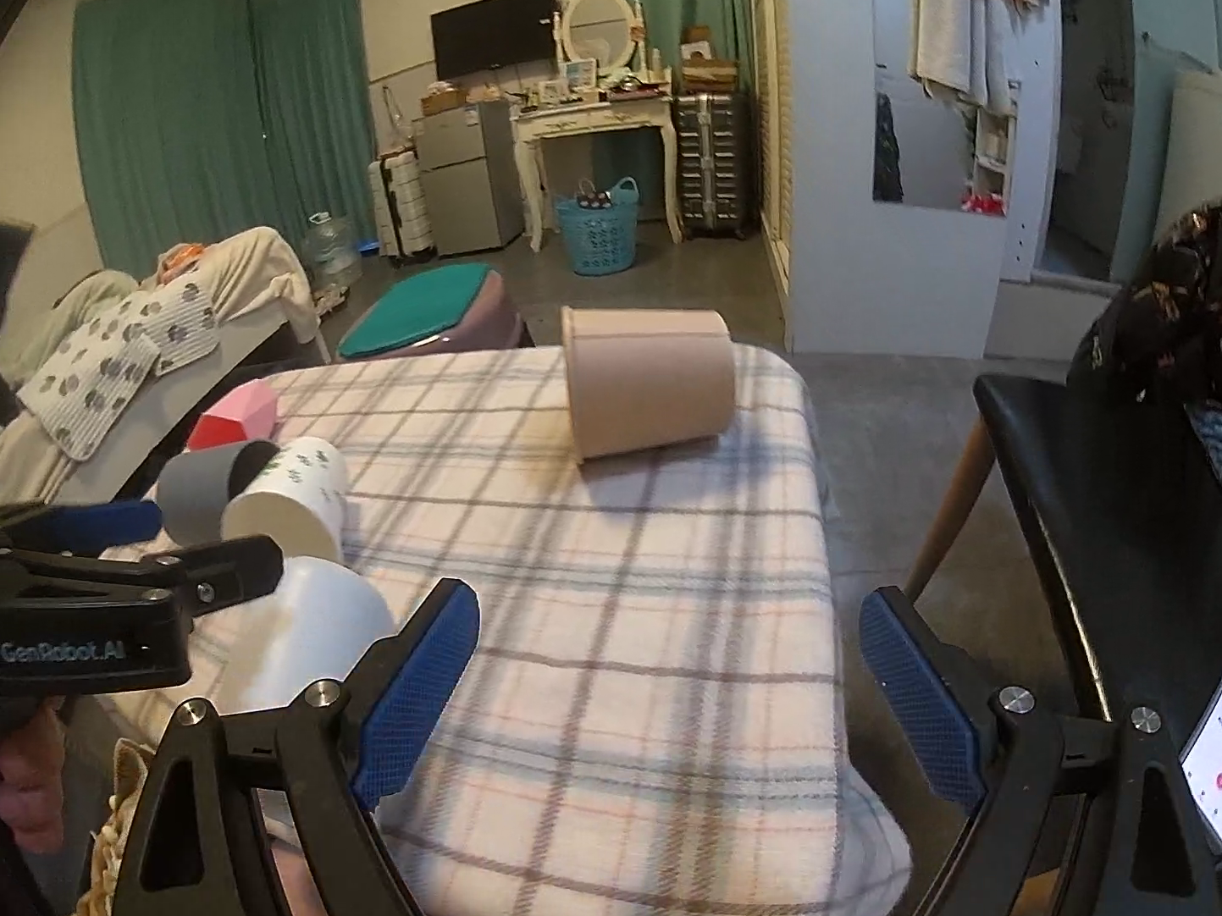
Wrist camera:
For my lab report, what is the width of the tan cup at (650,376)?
0.086 m
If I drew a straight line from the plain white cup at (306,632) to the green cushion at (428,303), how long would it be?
0.644 m
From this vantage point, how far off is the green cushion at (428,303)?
0.687 m
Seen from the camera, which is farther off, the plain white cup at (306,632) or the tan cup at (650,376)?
the tan cup
